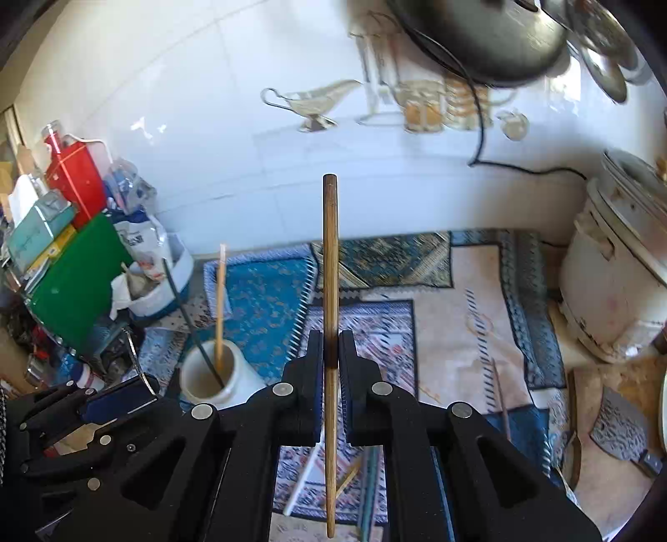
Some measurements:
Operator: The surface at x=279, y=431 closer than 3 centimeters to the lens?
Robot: no
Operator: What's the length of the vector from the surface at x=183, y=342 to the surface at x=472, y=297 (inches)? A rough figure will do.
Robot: 21 inches
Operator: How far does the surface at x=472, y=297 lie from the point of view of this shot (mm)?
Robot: 373 millimeters
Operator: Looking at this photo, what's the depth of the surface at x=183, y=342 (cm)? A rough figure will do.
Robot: 43 centimeters
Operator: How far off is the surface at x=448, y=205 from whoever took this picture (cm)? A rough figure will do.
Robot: 36 centimeters
